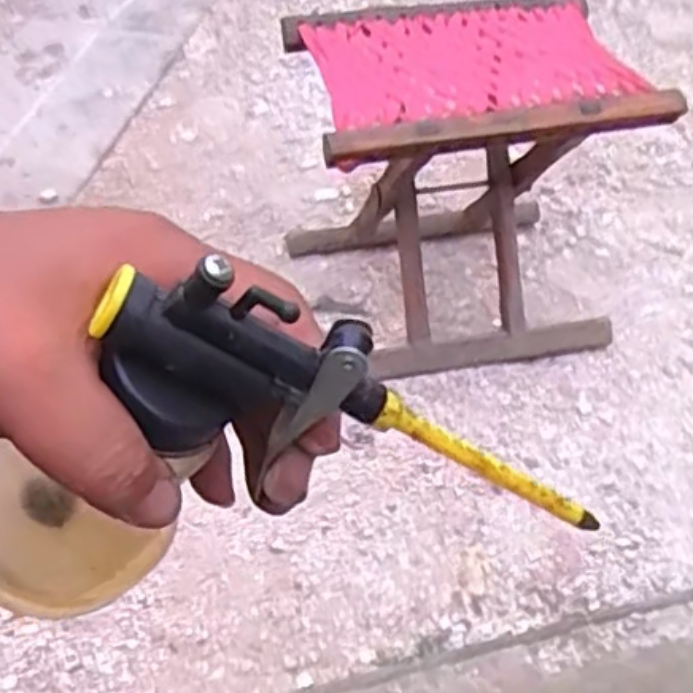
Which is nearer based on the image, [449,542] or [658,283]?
[449,542]

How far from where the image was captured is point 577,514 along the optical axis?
0.276 meters

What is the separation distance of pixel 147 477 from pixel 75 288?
0.053 m

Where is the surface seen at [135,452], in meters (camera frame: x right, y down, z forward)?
(-0.055, 0.028, 0.233)

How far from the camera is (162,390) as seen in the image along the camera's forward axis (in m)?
0.242

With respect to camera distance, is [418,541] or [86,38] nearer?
[418,541]

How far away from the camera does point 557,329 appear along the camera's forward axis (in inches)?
39.66

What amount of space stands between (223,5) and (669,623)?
1252 millimetres

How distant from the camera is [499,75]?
2.844 feet

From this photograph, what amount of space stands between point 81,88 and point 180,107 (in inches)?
6.32

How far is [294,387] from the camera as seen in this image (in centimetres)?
25.1

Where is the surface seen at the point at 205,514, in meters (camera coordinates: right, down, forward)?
(-0.131, 0.156, 0.834)

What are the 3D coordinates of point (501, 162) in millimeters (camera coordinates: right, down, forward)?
(157, -186, 958)

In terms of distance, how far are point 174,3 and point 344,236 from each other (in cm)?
75.2

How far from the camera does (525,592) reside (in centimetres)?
79.3

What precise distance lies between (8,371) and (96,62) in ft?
4.427

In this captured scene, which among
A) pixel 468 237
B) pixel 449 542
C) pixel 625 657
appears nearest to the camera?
pixel 625 657

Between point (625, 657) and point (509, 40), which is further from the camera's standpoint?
point (509, 40)

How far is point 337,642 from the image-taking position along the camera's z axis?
753 mm

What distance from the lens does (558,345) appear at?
39.68 inches

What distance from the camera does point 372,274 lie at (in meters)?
1.081

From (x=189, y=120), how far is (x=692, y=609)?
39.90 inches

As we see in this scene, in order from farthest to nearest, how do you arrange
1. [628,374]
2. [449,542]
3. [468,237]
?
1. [468,237]
2. [628,374]
3. [449,542]
